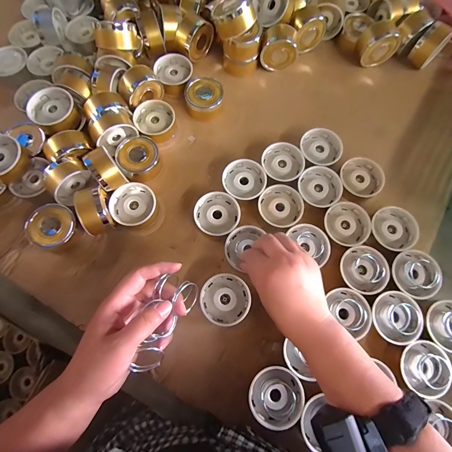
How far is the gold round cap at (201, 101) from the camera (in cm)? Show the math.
Endpoints: (203, 77), (203, 121)
Physical size ≈ 7.7 cm
Size in pixels = 121 − 77 = 44 px
Focal length ≈ 270 px
Depth = focal length × physical size ÷ size in pixels = 270 × 7.7 ÷ 44 = 47.2 cm
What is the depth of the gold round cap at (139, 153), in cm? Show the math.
Endpoints: (114, 156), (159, 156)
Physical size ≈ 7.2 cm
Size in pixels = 159 − 114 = 45 px
Depth = focal length × physical size ÷ size in pixels = 270 × 7.2 ÷ 45 = 43.2 cm
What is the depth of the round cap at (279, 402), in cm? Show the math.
Endpoints: (275, 365), (275, 431)
Physical size ≈ 8.5 cm
Size in pixels = 431 − 365 = 66 px
Depth = focal length × physical size ÷ size in pixels = 270 × 8.5 ÷ 66 = 34.8 cm
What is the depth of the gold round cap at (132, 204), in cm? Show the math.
Endpoints: (108, 204), (156, 204)
Physical size ≈ 7.5 cm
Size in pixels = 156 − 108 = 48 px
Depth = focal length × physical size ÷ size in pixels = 270 × 7.5 ÷ 48 = 42.2 cm
